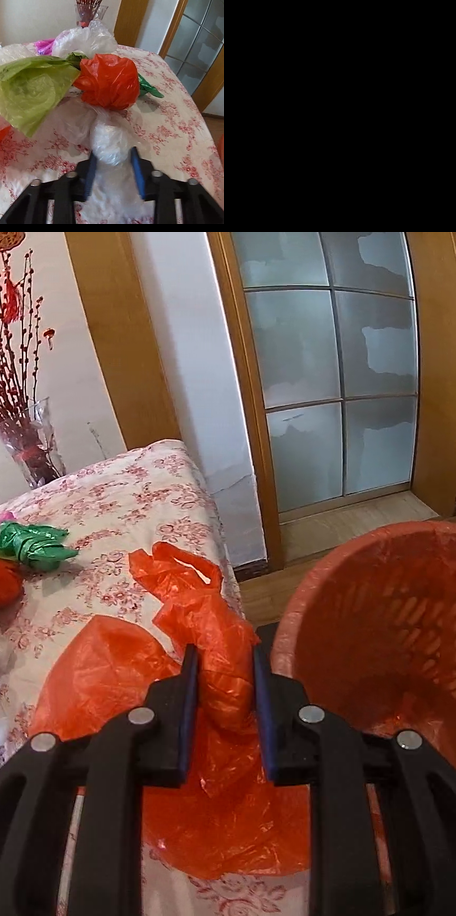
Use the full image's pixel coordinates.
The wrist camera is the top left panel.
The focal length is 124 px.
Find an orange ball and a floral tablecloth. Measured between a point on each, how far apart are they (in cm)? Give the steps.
Orange ball: at (109, 82), depth ≈ 9.0 cm
Floral tablecloth: at (175, 120), depth ≈ 19.7 cm
Difference in the image plane ≈ 11.3 cm
Depth difference = 19.7 - 9.0 = 10.7 cm
Total distance = sqrt(difference in the image plane^2 + depth difference^2) = sqrt(11.3^2 + 10.7^2) = 15.6 cm
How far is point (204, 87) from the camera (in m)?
1.31
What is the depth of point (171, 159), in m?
0.15
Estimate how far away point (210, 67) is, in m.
1.15
